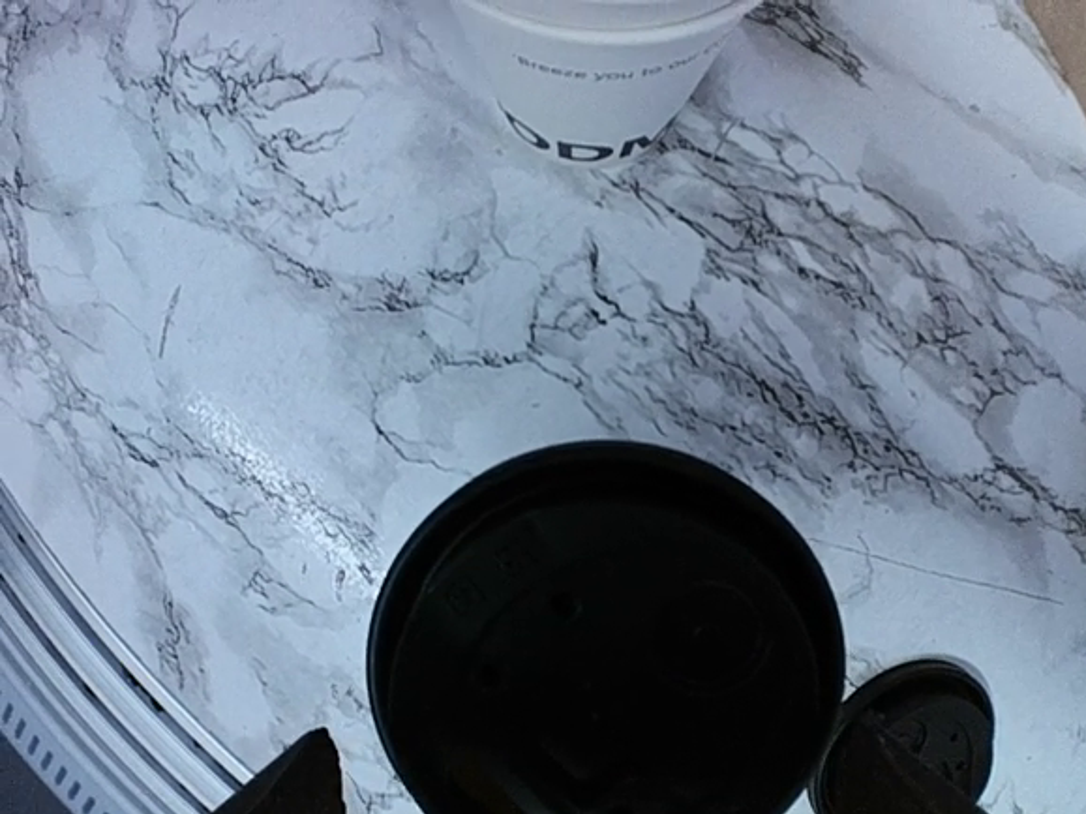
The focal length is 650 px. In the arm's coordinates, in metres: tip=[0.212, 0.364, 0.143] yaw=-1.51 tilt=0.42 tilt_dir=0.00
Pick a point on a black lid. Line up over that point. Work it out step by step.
Black lid: pixel (606, 661)
Where the gripper would land: (591, 757)
Error right in the image ≈ 0.002 m
Error up in the image ≈ 0.017 m
Image right, in the arm's axes = (cos(yaw), sin(yaw)) = (cos(-1.51), sin(-1.51)) = (0.061, -0.998)
Image up, in the arm's axes = (-sin(yaw), cos(yaw)) = (0.998, 0.061)
Move = error right × image right + error up × image up = 0.002 × (0.061, -0.998) + 0.017 × (0.998, 0.061) = (0.017, -0.001) m
New position = tip + move = (0.212, 0.364) + (0.017, -0.001) = (0.229, 0.363) m
Length of the move = √(0.017² + (-0.001)²) = 0.017 m
Lined up already (within 0.02 m)? 0.017 < 0.02, so yes
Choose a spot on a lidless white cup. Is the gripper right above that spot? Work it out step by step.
Lidless white cup: pixel (589, 94)
Where the gripper would land: (591, 757)
Error right in the image ≈ 0.002 m
Error up in the image ≈ 0.136 m
Image right, in the arm's axes = (cos(yaw), sin(yaw)) = (cos(-1.51), sin(-1.51)) = (0.061, -0.998)
Image up, in the arm's axes = (-sin(yaw), cos(yaw)) = (0.998, 0.061)
Move = error right × image right + error up × image up = 0.002 × (0.061, -0.998) + 0.136 × (0.998, 0.061) = (0.136, 0.006) m
New position = tip + move = (0.212, 0.364) + (0.136, 0.006) = (0.348, 0.370) m
Length of the move = √(0.136² + 0.006²) = 0.136 m
Lined up (within 0.02 m)? 0.136 ≥ 0.02, so no
